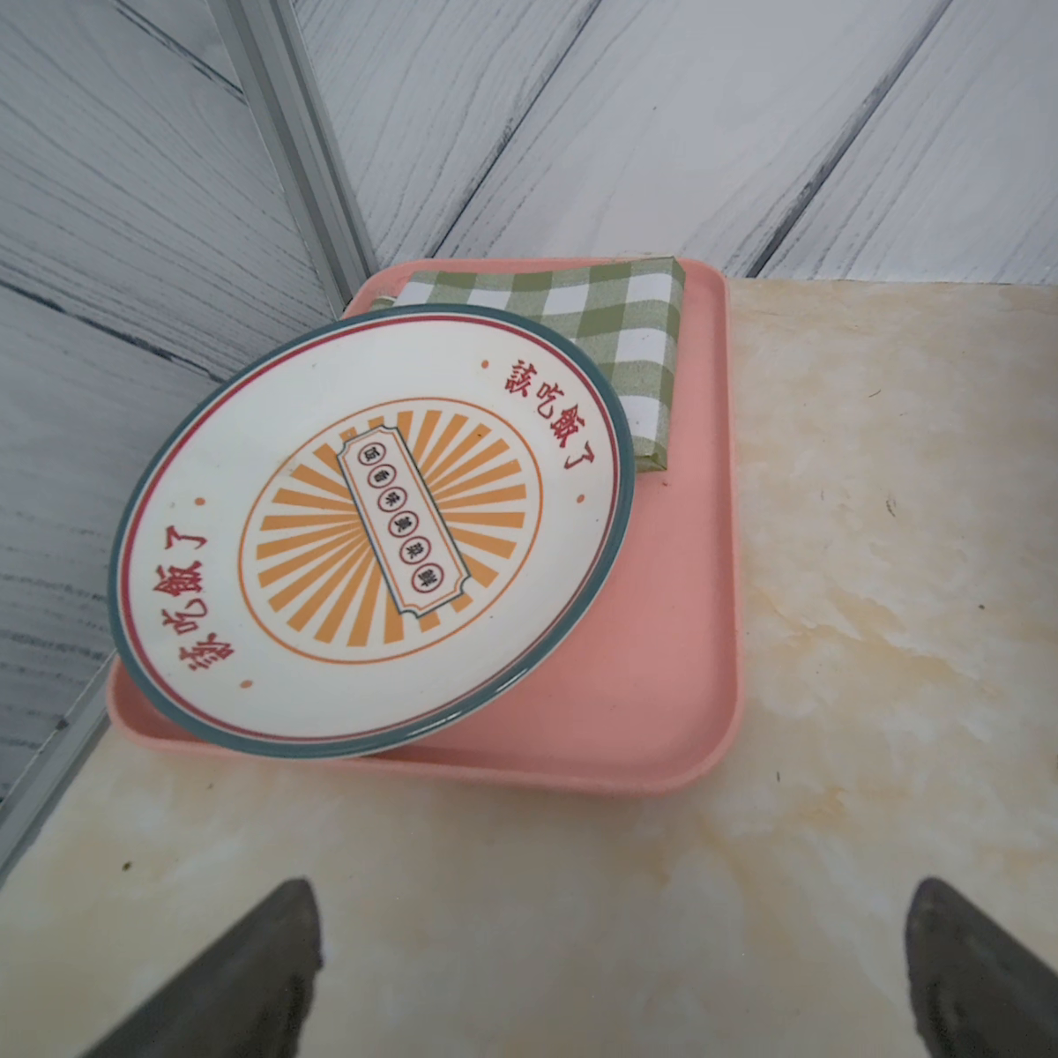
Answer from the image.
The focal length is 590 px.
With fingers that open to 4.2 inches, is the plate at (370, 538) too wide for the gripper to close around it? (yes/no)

yes

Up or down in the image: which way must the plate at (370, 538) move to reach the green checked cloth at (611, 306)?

up

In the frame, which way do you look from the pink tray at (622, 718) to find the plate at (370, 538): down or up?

up

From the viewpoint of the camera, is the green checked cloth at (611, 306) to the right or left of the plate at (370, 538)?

right

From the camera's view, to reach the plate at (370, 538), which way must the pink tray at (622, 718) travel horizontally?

left

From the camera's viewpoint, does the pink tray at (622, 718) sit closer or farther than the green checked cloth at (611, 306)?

closer

